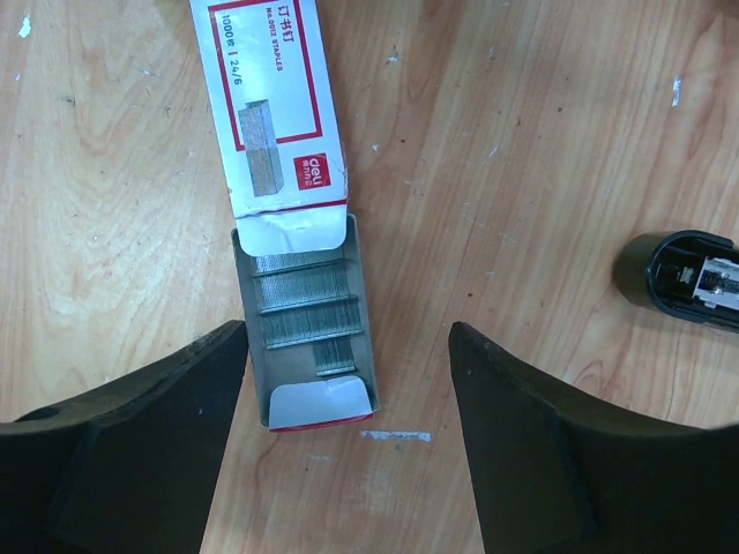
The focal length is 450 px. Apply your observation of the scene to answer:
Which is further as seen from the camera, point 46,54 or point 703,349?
point 703,349

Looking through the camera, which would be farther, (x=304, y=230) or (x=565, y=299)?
(x=565, y=299)

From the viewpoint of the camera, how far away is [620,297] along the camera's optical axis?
0.535 ft

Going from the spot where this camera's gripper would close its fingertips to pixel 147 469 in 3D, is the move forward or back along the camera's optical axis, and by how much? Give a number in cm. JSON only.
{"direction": "back", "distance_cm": 6.5}

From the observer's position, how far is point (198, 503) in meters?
0.109

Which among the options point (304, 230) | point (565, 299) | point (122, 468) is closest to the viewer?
point (122, 468)

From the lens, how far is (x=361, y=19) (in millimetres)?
148

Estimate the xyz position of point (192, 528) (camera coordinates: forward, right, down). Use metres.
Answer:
(0.106, -0.041, 0.061)

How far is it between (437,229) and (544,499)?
0.099 metres

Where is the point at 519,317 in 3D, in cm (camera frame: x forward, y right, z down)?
(16.3, 5.5, 1.6)

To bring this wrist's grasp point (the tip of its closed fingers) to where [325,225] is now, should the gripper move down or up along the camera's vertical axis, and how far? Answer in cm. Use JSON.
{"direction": "up", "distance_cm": 3.5}

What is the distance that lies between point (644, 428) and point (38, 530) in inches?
3.38

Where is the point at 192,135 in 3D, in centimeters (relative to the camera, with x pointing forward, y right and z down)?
(15.1, -5.9, -4.7)

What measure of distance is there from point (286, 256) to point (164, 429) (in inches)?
2.90

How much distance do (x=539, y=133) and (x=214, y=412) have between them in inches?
5.38

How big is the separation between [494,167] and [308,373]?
0.317 feet

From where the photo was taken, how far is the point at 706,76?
15.3 cm

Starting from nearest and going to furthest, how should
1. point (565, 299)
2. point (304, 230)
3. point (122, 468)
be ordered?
point (122, 468), point (304, 230), point (565, 299)

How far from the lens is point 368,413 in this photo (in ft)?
0.524

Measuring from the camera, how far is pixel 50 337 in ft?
0.520

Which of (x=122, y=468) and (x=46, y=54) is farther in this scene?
(x=46, y=54)

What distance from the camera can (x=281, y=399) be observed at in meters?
0.156

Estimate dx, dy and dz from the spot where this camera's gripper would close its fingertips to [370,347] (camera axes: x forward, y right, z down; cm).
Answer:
(1.0, 0.8, 0.7)

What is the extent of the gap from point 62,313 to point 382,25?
0.149 meters

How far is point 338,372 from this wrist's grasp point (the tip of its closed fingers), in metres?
0.018

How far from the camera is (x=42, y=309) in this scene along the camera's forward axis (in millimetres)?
157

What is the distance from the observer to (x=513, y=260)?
160 millimetres
